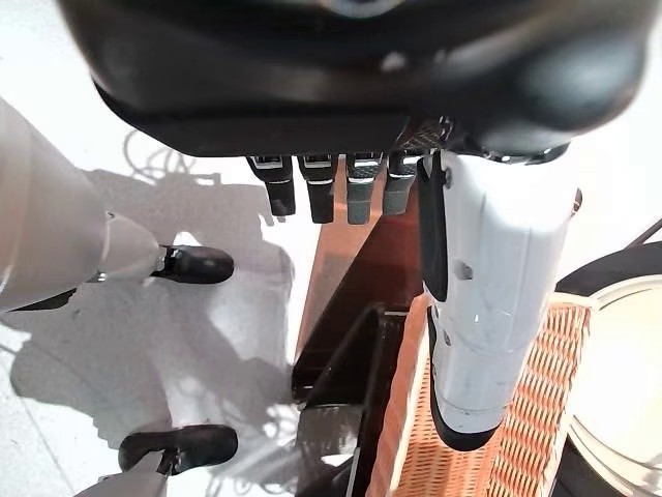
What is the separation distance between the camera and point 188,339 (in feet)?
1.78

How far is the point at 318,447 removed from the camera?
2.027 feet

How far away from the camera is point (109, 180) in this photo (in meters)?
0.51

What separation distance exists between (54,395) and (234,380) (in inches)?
9.83

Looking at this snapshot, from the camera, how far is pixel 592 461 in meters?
0.39

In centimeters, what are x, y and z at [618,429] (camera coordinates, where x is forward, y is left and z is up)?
(40.4, -33.7, -22.5)

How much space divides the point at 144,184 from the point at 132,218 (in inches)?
2.21

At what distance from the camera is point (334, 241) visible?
0.64 meters

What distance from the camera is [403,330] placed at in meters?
0.35

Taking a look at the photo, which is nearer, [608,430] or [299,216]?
[608,430]

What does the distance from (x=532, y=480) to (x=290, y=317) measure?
0.41 meters

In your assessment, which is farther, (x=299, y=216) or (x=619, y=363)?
(x=299, y=216)

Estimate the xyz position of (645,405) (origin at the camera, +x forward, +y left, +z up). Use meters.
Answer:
(0.420, -0.386, -0.204)

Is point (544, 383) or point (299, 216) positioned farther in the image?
point (299, 216)

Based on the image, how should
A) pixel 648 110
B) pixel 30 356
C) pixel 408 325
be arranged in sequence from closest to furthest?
pixel 408 325, pixel 30 356, pixel 648 110

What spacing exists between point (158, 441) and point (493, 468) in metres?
0.47

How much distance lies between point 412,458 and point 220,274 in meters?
0.37

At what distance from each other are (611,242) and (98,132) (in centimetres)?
135.8

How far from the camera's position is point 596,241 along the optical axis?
1.04 metres

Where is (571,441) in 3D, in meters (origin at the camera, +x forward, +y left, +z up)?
(0.417, -0.289, -0.247)

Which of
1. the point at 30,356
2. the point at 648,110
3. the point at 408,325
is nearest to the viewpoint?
the point at 408,325

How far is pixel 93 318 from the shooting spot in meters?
0.50

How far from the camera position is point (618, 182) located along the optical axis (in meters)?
1.08
